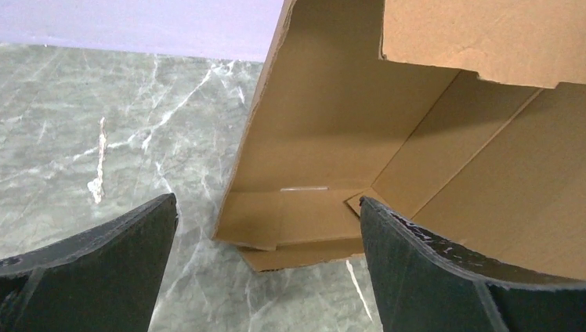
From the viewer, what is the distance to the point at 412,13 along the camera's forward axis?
135 mm

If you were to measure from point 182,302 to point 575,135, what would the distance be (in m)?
0.311

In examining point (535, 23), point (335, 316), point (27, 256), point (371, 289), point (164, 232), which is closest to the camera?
point (27, 256)

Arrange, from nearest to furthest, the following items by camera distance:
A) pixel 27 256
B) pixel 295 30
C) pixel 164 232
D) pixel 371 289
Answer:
pixel 27 256, pixel 164 232, pixel 295 30, pixel 371 289

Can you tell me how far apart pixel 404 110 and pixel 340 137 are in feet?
0.207

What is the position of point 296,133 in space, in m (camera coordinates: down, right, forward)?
(-0.028, 0.003, 0.296)

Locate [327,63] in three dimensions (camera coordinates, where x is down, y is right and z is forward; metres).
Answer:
(-0.074, 0.025, 0.241)

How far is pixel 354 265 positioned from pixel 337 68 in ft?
0.656

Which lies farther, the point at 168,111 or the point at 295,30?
the point at 168,111

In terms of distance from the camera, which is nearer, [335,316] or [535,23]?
[535,23]

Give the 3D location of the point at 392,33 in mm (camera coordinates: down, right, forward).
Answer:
(-52, 39, 134)

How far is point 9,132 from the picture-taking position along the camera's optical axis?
30.5 centimetres

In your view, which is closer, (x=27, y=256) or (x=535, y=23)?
(x=27, y=256)

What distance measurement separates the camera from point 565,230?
241 millimetres

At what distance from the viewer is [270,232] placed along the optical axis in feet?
1.071

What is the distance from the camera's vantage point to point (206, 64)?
1.506 ft

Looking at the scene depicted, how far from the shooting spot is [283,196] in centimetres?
35.9

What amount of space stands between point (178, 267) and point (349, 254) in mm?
163

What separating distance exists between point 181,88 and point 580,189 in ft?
1.300

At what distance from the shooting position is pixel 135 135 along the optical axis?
13.84 inches

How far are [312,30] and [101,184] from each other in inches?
9.26

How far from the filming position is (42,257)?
0.077m

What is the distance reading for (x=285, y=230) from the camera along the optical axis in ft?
1.095
